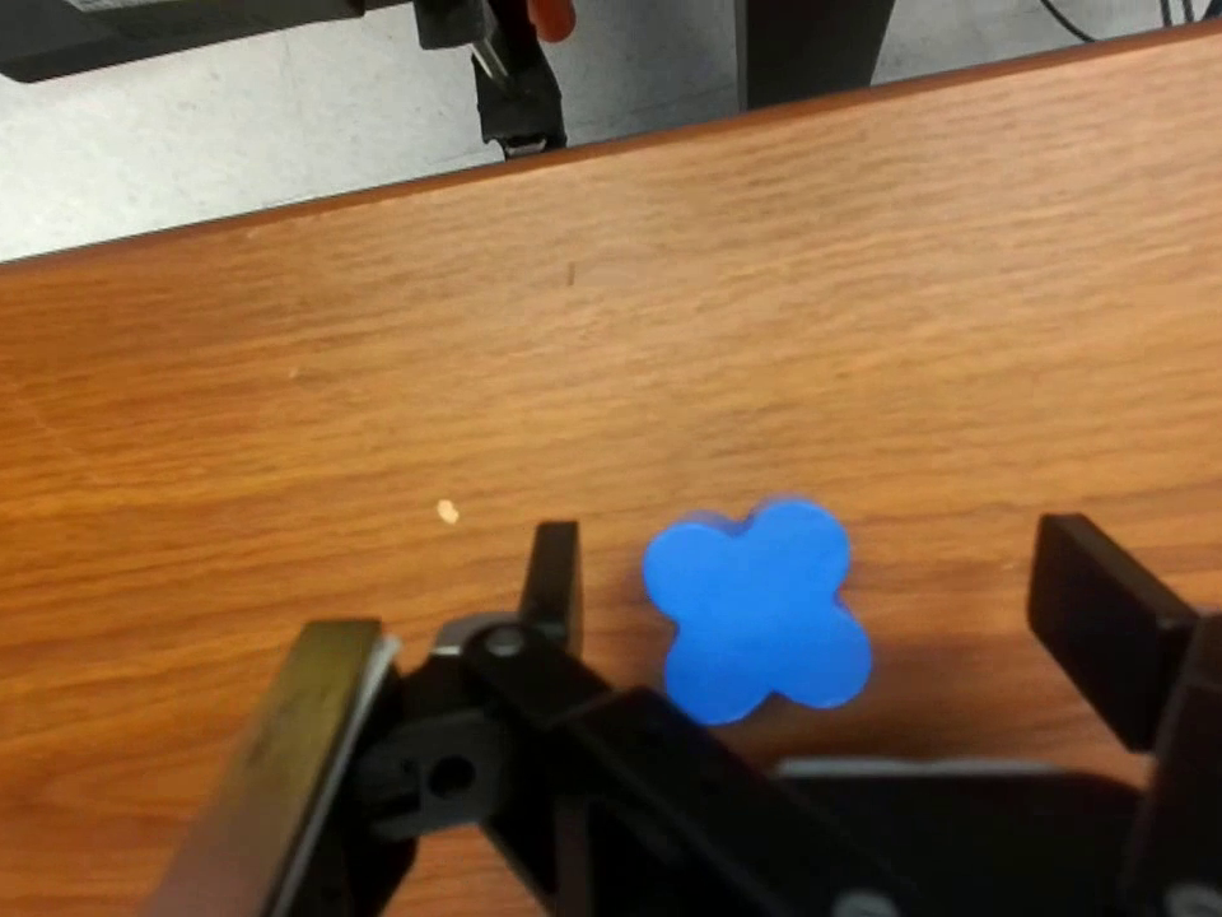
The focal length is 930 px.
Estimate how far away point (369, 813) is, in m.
0.109
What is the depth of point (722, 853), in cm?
7.4
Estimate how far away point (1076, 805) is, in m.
0.091
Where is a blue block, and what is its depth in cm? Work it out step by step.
Position in the image: (760, 611)
Edges: (737, 520), (774, 696)
Apparent size = sqrt((774 - 737)^2 + (696 - 520)^2) = 180 px
Physical size ≈ 3.3 cm
Depth = focal length * physical size / apparent size = 930 * 3.3 / 180 = 17.1 cm
